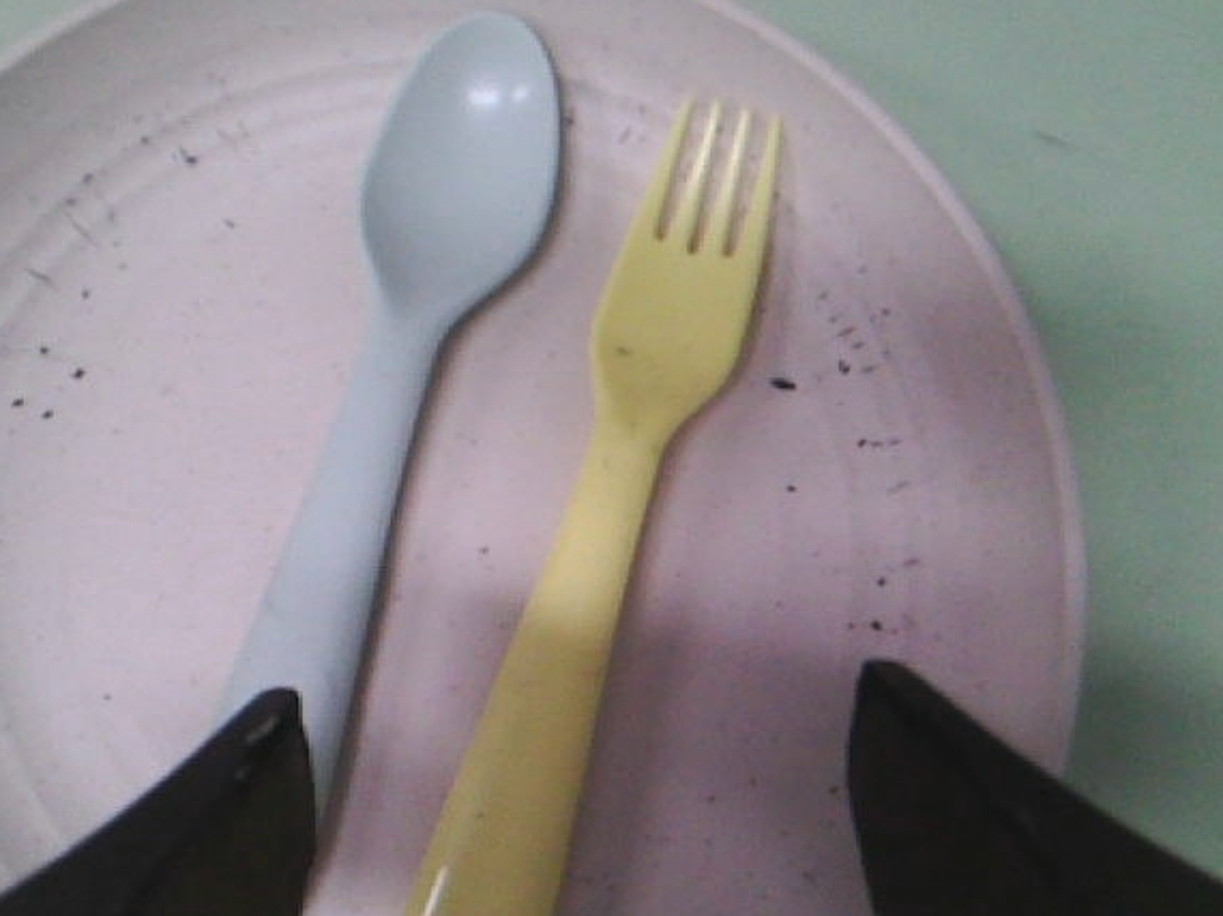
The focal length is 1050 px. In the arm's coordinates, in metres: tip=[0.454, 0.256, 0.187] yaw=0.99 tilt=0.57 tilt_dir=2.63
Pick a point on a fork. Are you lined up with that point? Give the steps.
Fork: pixel (621, 515)
Going straight down, the gripper lands at: (612, 735)
Error right in the image ≈ 0.003 m
Error up in the image ≈ 0.034 m
Image right, in the arm's axes = (cos(yaw), sin(yaw)) = (cos(0.99), sin(0.99)) = (0.549, 0.836)
Image up, in the arm's axes = (-sin(yaw), cos(yaw)) = (-0.836, 0.549)
Move = error right · image right + error up · image up = 0.003 · (0.549, 0.836) + 0.034 · (-0.836, 0.549) = (-0.027, 0.021) m
Target = tip + move = (0.454, 0.256) + (-0.027, 0.021) = (0.427, 0.277) m
Distance to move = √((-0.027)² + 0.021²) = 0.034 m
Lined up (within 0.02 m)? 0.034 ≥ 0.02, so no
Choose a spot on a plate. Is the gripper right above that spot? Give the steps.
Plate: pixel (108, 470)
Going straight down, the gripper lands at: (612, 735)
Error right in the image ≈ -0.085 m
Error up in the image ≈ 0.046 m
Image right, in the arm's axes = (cos(yaw), sin(yaw)) = (cos(0.99), sin(0.99)) = (0.549, 0.836)
Image up, in the arm's axes = (-sin(yaw), cos(yaw)) = (-0.836, 0.549)
Move = error right · image right + error up · image up = -0.085 · (0.549, 0.836) + 0.046 · (-0.836, 0.549) = (-0.085, -0.046) m
Target = tip + move = (0.454, 0.256) + (-0.085, -0.046) = (0.369, 0.210) m
Distance to move = √((-0.085)² + (-0.046)²) = 0.097 m
Lined up (within 0.02 m)? 0.097 ≥ 0.02, so no
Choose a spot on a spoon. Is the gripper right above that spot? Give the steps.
Spoon: pixel (395, 342)
Going straight down, the gripper lands at: (612, 735)
Error right in the image ≈ -0.035 m
Error up in the image ≈ 0.067 m
Image right, in the arm's axes = (cos(yaw), sin(yaw)) = (cos(0.99), sin(0.99)) = (0.549, 0.836)
Image up, in the arm's axes = (-sin(yaw), cos(yaw)) = (-0.836, 0.549)
Move = error right · image right + error up · image up = -0.035 · (0.549, 0.836) + 0.067 · (-0.836, 0.549) = (-0.075, 0.008) m
Target = tip + move = (0.454, 0.256) + (-0.075, 0.008) = (0.379, 0.264) m
Distance to move = √((-0.075)² + 0.008²) = 0.075 m
Lined up (within 0.02 m)? 0.075 ≥ 0.02, so no
